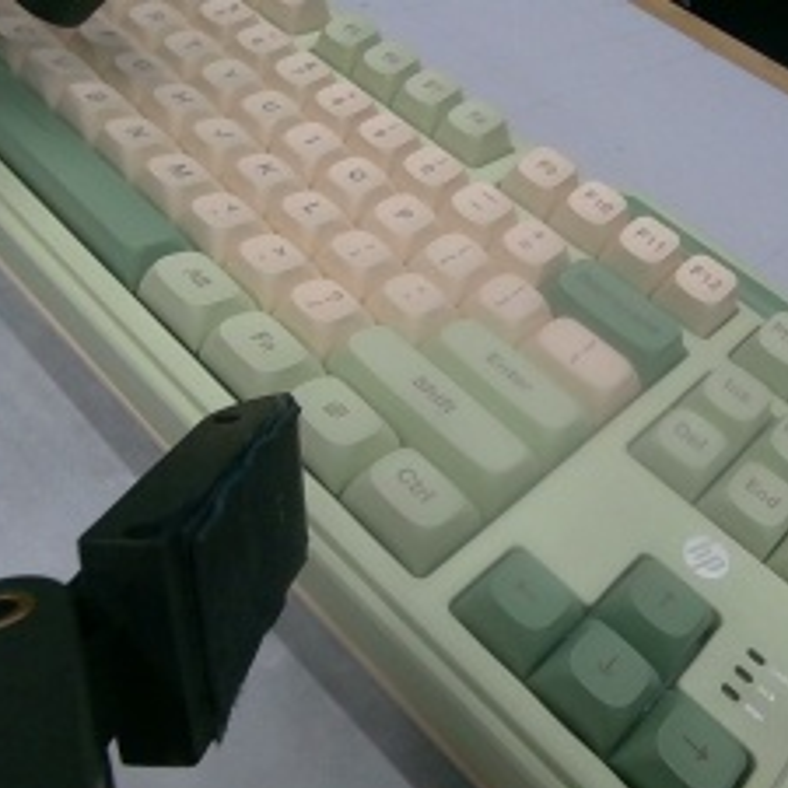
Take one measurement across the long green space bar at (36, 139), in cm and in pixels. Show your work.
Real span ≈ 1.6 cm
Edges: (12, 164), (57, 119)
Span in pixels = √((57 − 12)² + (164 − 119)²) = 64 px
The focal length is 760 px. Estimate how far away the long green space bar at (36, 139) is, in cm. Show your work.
Distance from the camera = focal length × real span / span in pixels = 760 × 1.6 / 64 = 19.0 cm
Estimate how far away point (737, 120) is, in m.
0.37
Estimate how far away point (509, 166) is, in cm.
23.0
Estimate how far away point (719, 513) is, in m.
0.17
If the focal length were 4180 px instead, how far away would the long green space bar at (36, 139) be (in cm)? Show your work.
Distance from the camera = focal length × real span / span in pixels = 4180 × 1.6 / 64 = 104.5 cm
